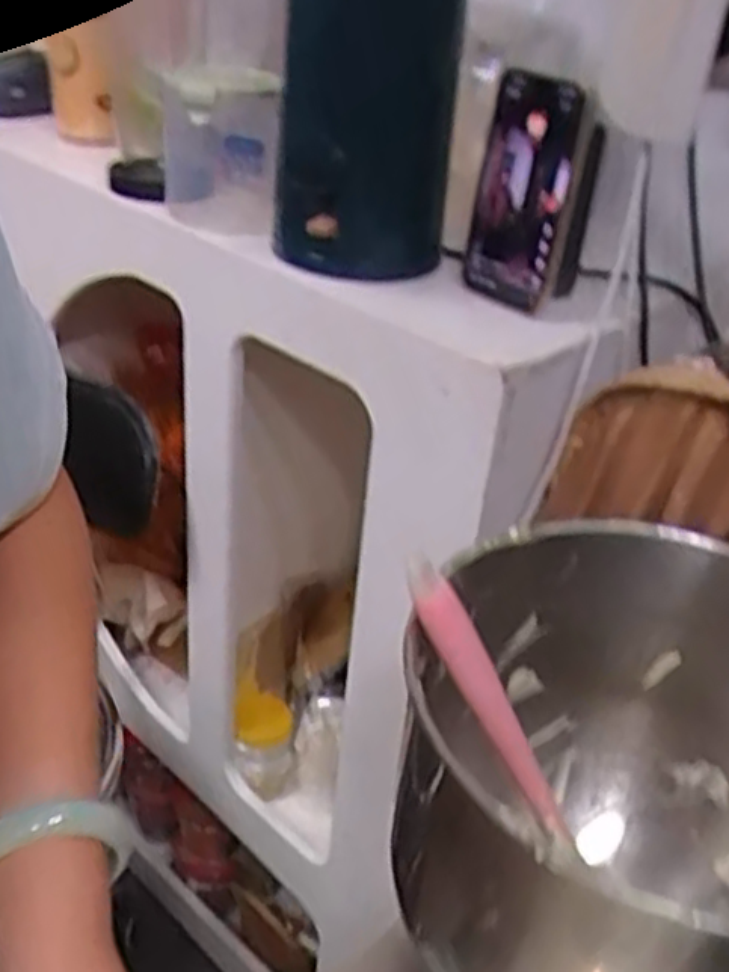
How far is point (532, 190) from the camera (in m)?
0.677
